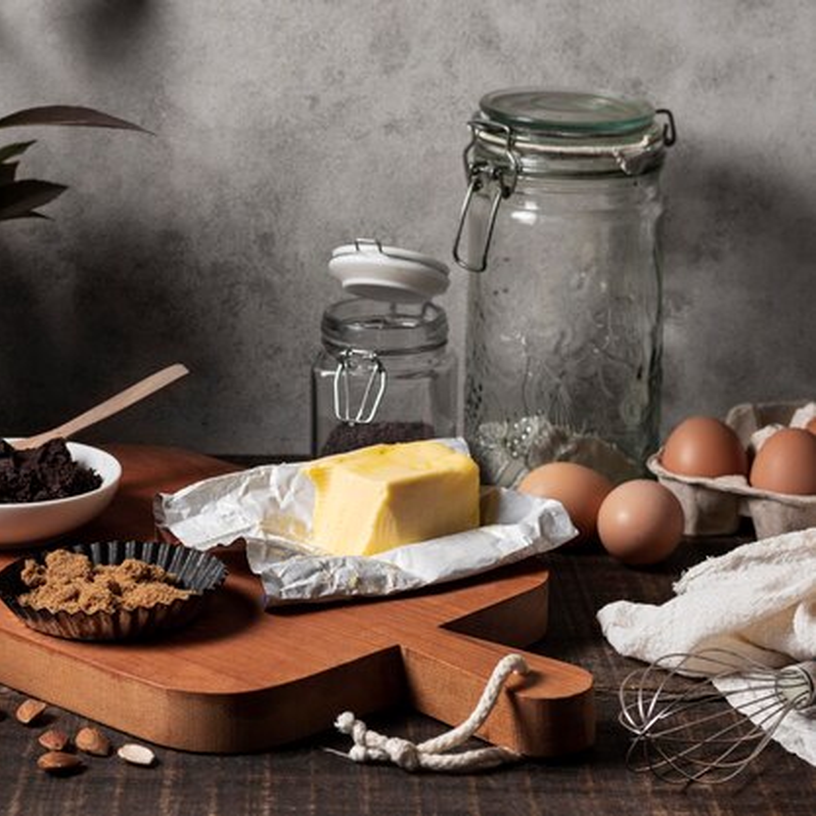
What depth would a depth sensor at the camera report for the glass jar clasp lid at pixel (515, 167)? 5.3 ft.
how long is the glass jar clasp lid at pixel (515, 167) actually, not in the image 0.4 ft.
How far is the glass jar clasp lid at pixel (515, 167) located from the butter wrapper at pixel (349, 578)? 1.0 ft.
